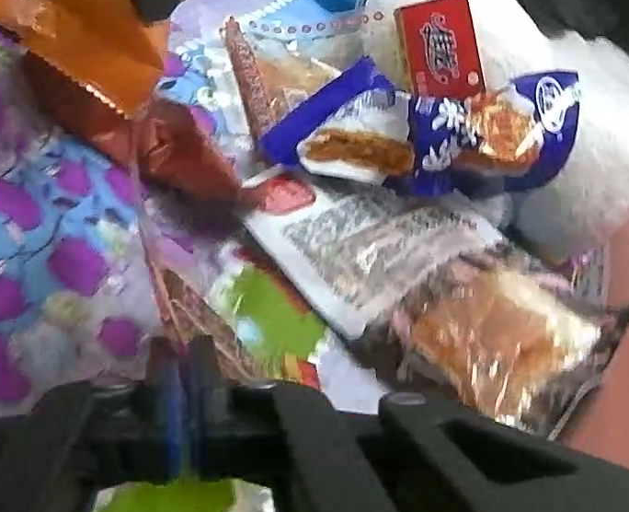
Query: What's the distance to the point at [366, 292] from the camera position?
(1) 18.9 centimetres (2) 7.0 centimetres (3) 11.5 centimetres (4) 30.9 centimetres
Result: 4
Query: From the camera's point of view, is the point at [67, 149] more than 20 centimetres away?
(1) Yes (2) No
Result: 1
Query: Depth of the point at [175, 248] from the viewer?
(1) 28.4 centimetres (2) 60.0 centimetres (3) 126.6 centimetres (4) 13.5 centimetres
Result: 1
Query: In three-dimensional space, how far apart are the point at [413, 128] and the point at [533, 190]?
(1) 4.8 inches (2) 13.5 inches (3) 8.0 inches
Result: 1
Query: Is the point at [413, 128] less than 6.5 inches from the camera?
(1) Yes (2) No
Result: 2
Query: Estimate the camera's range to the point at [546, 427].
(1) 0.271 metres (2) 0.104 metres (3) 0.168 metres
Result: 1
